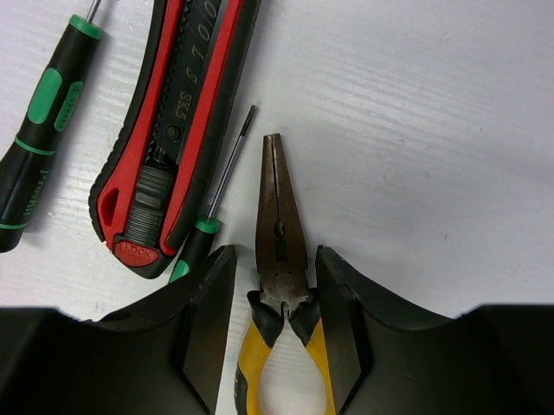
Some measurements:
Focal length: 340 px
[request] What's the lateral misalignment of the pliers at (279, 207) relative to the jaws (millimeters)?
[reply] 2 right
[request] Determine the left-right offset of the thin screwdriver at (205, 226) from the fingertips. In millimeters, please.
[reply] 27 left
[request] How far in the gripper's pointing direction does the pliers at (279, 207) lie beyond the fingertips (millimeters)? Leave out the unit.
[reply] 6
